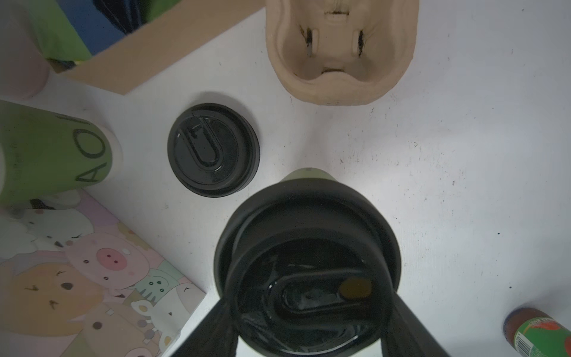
Quick one: is the green cup near (60, 154) leftward of the tool tip?
[A] No
[B] Yes

B

Along the approach direction, how far must the gripper still advance to reach the black lid near (213, 139)?
[A] 0.066 m
[B] 0.125 m
[C] 0.236 m

B

To center the gripper on the black lid near (213, 139), go left or right?
[A] left
[B] right

A

